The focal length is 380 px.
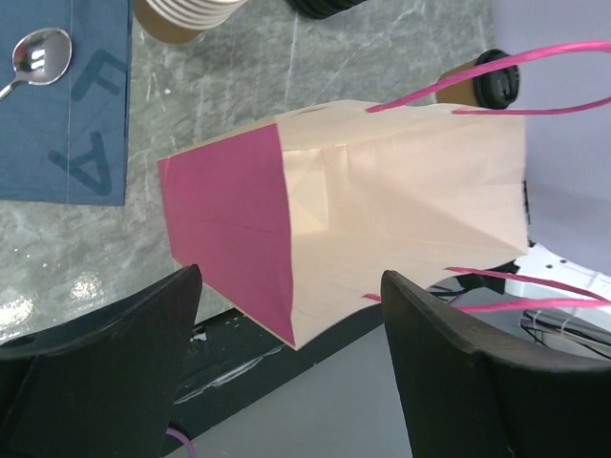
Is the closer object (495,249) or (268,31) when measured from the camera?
(495,249)

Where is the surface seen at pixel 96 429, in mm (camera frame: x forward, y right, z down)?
(77, -43, 41)

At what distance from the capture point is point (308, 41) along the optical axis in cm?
46.8

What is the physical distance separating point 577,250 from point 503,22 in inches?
17.73

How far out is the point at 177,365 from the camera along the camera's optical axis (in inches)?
4.85

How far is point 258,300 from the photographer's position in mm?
208

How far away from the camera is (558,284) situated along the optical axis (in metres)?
0.447

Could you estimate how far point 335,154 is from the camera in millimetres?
456

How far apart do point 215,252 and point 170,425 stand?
0.276 metres

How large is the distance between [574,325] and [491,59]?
0.542 m

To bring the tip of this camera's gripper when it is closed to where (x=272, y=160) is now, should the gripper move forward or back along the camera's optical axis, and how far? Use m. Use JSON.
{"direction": "forward", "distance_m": 0.024}

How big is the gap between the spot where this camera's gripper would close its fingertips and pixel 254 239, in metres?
0.057

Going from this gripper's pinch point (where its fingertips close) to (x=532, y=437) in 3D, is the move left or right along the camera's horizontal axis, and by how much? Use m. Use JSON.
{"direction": "right", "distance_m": 0.040}

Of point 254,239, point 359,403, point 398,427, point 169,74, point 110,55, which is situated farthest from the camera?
point 398,427

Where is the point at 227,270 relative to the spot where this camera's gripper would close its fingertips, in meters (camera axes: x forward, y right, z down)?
(0.096, -0.044, 0.008)

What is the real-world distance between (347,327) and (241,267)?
358 millimetres

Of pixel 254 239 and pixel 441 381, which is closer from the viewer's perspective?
pixel 441 381

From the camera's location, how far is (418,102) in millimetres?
577

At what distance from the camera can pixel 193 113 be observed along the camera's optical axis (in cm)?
40.5

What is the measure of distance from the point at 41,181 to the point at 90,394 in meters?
0.339

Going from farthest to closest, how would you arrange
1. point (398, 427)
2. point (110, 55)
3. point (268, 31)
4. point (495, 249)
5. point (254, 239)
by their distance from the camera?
1. point (398, 427)
2. point (268, 31)
3. point (110, 55)
4. point (495, 249)
5. point (254, 239)

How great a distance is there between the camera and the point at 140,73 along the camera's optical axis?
14.72 inches

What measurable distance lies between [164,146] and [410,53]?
391 millimetres

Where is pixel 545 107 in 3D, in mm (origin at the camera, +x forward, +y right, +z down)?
(669, 437, -225)

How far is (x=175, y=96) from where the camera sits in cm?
39.3

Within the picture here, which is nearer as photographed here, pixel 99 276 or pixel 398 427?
pixel 99 276

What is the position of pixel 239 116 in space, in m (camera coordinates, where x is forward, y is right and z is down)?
(0.432, -0.075, -0.133)
